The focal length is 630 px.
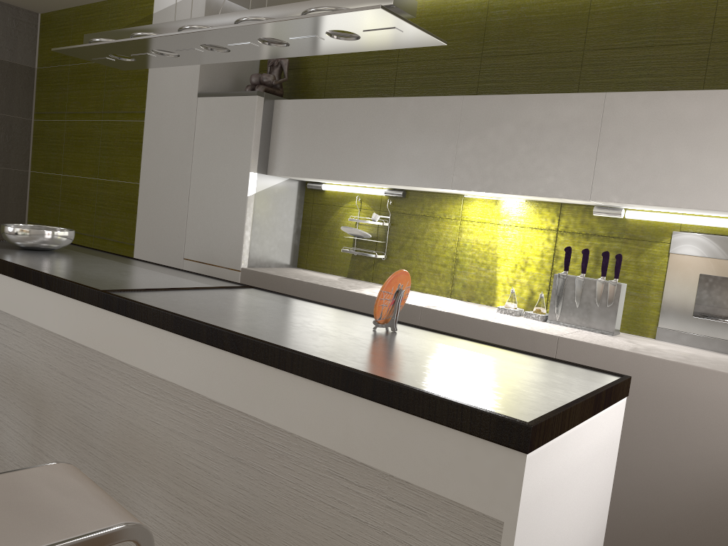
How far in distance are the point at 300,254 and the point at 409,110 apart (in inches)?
50.6

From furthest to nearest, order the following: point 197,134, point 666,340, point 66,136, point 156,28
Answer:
point 66,136
point 197,134
point 666,340
point 156,28

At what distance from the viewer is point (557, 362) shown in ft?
5.76

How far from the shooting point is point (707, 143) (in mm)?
2284

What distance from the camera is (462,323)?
2753 mm

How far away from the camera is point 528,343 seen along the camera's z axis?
2569 millimetres

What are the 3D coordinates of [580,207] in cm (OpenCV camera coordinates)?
(99, -30, 290)

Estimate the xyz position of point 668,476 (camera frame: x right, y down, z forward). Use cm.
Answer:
(109, 73, 225)

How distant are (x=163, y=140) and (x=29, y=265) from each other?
182 centimetres

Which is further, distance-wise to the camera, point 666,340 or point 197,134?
point 197,134

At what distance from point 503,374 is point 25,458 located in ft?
7.55

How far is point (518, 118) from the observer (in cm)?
273

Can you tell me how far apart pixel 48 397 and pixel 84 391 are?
0.29m

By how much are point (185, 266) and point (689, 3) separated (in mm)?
2996

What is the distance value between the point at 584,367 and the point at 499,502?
2.18 ft

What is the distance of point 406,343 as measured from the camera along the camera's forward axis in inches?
70.1

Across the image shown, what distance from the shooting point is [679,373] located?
2228 millimetres

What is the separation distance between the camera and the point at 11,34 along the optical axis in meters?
4.90

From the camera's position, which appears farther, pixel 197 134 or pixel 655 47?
pixel 197 134

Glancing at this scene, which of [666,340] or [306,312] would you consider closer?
[306,312]

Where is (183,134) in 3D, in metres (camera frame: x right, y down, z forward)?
(-1.13, -0.87, 3.93)

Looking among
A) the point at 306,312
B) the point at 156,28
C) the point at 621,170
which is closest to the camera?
the point at 306,312

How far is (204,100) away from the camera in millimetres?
3810
